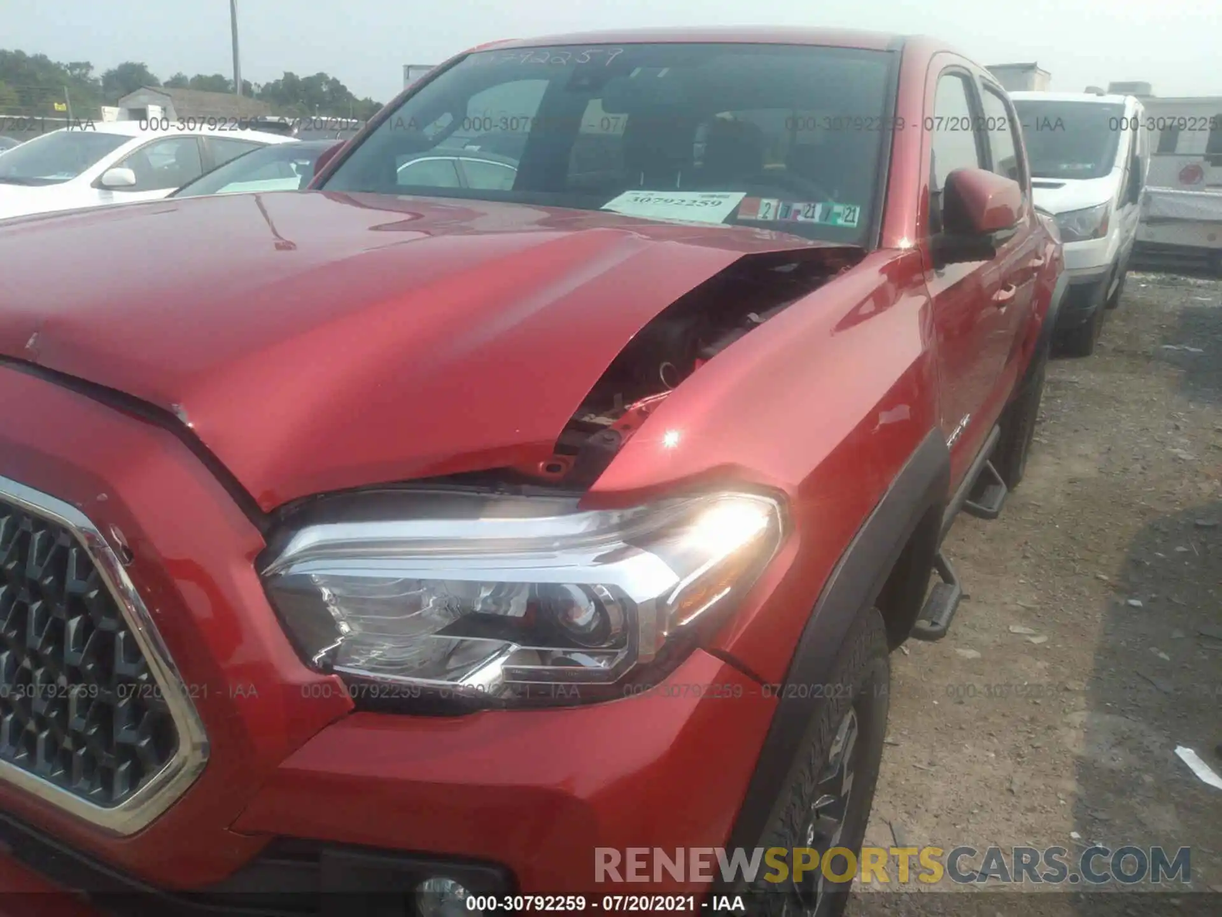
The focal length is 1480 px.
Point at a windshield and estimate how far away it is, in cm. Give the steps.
Position in the image: (645, 132)
Opposite edges: (366, 137), (890, 137)
Size in pixels = 890 - 366 = 524 px
Physical size ≈ 101.5 cm
Depth = focal length · physical size / size in pixels = 1480 · 101.5 / 524 = 286.7 cm
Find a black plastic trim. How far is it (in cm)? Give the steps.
Position in the image: (837, 624)
Opposite edges: (713, 891), (936, 429)
Size in pixels = √((936 - 713)² + (891 - 429)²) = 513 px
Physical size ≈ 69.1 cm
Depth = focal length · physical size / size in pixels = 1480 · 69.1 / 513 = 199.4 cm
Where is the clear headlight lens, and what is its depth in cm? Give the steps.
Position in the image: (516, 588)
Opposite edges: (277, 611), (769, 559)
Size in pixels = √((769 - 277)² + (611 - 559)²) = 495 px
Physical size ≈ 58.3 cm
Depth = focal length · physical size / size in pixels = 1480 · 58.3 / 495 = 174.3 cm
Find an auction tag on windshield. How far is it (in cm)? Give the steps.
Position in the image: (677, 204)
Opposite edges: (603, 204), (737, 204)
Size in pixels = 737 - 603 = 134 px
Physical size ≈ 24.5 cm
Depth = focal length · physical size / size in pixels = 1480 · 24.5 / 134 = 270.6 cm
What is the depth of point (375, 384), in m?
1.842
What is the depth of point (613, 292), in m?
2.045
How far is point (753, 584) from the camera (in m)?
1.828
